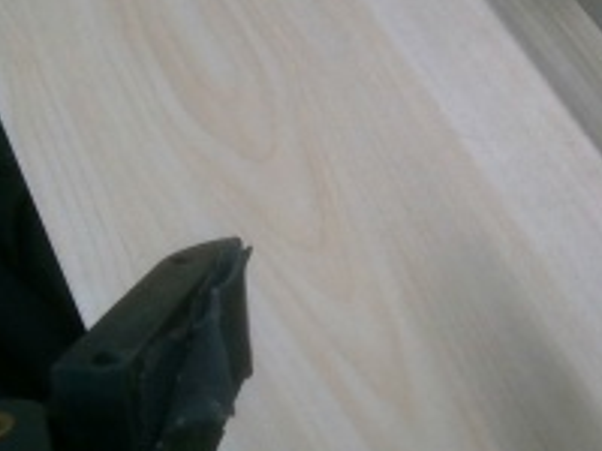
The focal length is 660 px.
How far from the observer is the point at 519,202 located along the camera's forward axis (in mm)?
161

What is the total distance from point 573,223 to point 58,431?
0.419ft

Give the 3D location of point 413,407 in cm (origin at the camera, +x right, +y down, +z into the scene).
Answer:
(2.7, 4.4, 15.4)

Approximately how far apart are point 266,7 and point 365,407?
0.391 feet

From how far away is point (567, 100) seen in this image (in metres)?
0.166

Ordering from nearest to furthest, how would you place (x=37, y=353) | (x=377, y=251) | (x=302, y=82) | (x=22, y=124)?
(x=377, y=251) < (x=302, y=82) < (x=22, y=124) < (x=37, y=353)

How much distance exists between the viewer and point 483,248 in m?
0.160

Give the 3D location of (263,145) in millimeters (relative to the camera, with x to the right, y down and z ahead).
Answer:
(-9, -22, 185)

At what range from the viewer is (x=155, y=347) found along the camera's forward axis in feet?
0.238

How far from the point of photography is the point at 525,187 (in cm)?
16.2

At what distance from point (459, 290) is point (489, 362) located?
19 mm

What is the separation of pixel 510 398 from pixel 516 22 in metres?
0.103

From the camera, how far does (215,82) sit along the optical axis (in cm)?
19.5

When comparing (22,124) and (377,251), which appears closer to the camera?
(377,251)

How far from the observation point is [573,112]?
16.4 cm

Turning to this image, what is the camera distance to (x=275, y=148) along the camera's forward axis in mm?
184

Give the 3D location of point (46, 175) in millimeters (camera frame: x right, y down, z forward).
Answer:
(-71, -14, 200)

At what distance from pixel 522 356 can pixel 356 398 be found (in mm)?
41

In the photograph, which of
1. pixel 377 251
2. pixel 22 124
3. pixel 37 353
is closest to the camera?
pixel 377 251

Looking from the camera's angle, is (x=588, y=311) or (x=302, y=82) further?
(x=302, y=82)

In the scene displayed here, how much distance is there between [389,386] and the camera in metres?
0.157

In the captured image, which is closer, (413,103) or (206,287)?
(206,287)

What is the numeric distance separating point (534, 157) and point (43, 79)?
14.7cm
